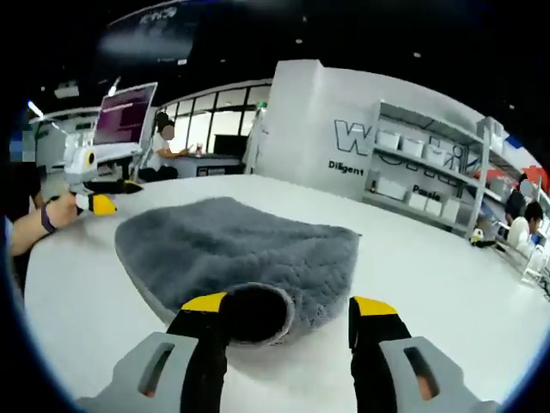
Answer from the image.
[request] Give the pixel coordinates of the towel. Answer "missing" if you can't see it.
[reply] 232,245
